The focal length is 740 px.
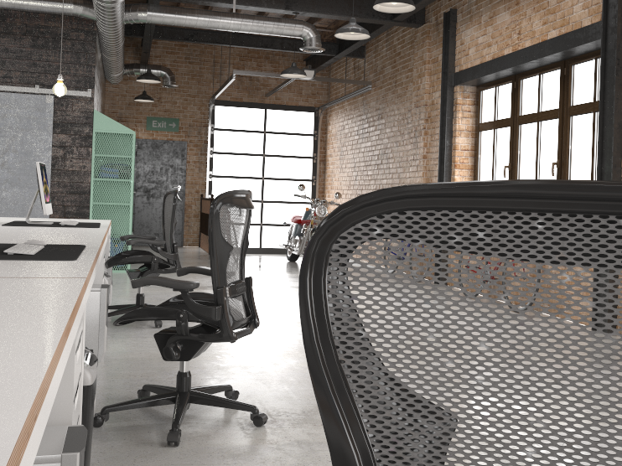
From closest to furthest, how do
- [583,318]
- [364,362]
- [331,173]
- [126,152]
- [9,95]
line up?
[583,318] < [364,362] < [9,95] < [126,152] < [331,173]

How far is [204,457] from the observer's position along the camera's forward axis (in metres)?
3.06

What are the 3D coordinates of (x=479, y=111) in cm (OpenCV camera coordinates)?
(213, -153, 927)

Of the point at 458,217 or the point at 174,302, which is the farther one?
the point at 174,302

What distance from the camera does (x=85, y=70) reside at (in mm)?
9529

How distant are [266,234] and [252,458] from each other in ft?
40.5

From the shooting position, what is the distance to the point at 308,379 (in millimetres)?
4391

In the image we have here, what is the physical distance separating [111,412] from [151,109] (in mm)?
11708

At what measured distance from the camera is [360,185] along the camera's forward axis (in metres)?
13.1

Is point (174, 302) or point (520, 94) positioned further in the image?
point (520, 94)

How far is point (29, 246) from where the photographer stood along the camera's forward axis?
11.3ft

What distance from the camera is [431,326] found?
79 centimetres

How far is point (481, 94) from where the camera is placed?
9231 millimetres

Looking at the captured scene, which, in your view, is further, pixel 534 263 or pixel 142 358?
pixel 142 358

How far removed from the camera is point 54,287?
219cm

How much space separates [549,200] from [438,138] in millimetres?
9276

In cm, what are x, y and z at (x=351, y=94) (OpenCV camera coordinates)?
(73, -248, 1316)

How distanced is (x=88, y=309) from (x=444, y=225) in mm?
4157

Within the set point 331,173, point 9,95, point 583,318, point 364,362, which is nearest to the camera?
point 583,318

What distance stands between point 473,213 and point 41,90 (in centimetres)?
948

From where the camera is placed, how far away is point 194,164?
14922mm

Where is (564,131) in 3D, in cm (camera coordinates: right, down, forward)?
(258, -103, 741)

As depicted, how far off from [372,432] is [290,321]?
5631mm
